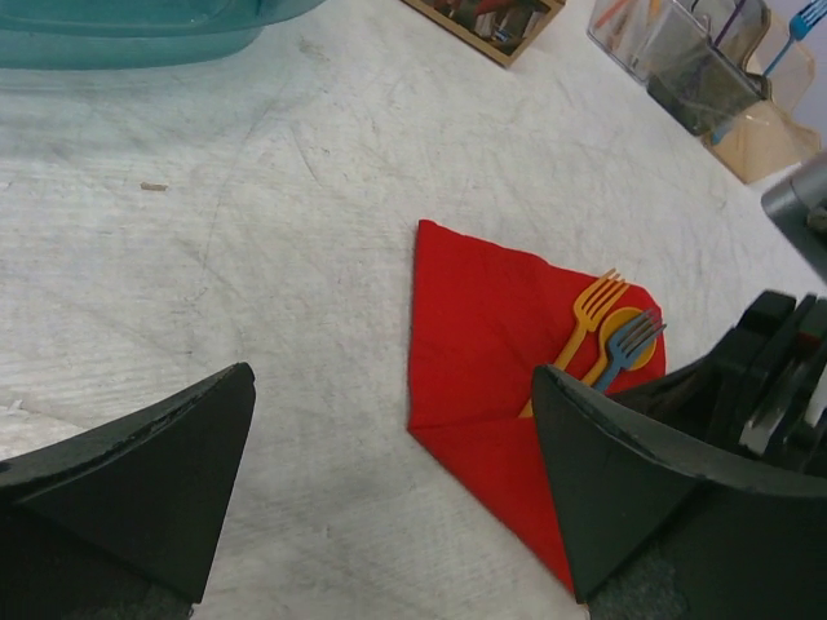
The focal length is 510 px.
Question: To centre the blue fork @ [629, 341] in view, should the wrist camera pan left or right?
Answer: Right

Question: For someone standing in front of the camera and facing it, is the blue fork @ [629, 341] to their left or right?
Answer: Left

